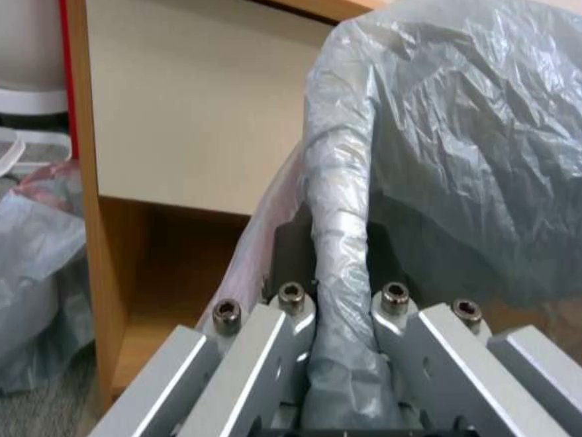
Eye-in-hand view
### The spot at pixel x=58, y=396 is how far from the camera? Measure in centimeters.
44 cm, roughly.

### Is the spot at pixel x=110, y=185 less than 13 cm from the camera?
No

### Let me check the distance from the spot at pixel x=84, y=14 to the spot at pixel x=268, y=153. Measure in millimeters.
162 mm or so.

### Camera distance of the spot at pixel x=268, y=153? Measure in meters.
About 0.30 m from the camera.

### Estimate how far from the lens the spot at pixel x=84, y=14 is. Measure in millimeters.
I'd say 232 mm.

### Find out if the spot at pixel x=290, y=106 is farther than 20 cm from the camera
Yes

